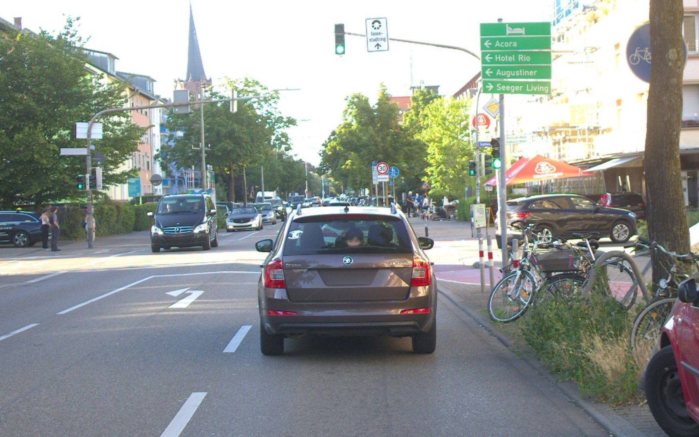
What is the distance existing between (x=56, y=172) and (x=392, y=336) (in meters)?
49.5

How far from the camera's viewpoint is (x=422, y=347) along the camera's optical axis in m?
13.3

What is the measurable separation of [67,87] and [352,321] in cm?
5072

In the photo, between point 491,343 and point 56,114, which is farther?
point 56,114

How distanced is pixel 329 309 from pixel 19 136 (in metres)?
48.5

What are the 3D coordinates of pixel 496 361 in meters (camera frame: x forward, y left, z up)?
(13.04, -1.39, -1.35)

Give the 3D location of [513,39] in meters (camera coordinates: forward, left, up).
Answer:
(19.07, -2.27, 2.47)

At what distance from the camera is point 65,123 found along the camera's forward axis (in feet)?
197

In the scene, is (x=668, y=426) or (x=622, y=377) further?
(x=622, y=377)

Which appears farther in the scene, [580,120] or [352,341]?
[580,120]

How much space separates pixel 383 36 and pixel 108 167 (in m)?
20.3

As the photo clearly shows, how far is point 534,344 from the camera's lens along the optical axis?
12851 millimetres

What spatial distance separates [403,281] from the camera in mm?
12403

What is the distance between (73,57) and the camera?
197ft

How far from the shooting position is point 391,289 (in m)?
12.4

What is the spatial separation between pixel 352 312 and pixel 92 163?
50.1 m

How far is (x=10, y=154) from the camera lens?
5953cm

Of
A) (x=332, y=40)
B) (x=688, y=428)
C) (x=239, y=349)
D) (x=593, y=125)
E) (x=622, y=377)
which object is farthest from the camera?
(x=593, y=125)

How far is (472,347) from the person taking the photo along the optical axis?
47.0ft

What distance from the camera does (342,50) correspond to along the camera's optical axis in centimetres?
3653

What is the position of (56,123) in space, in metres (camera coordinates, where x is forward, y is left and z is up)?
(58.78, 12.48, 4.02)

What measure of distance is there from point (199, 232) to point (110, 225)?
76.6 feet

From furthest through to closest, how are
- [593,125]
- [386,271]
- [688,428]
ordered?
1. [593,125]
2. [386,271]
3. [688,428]
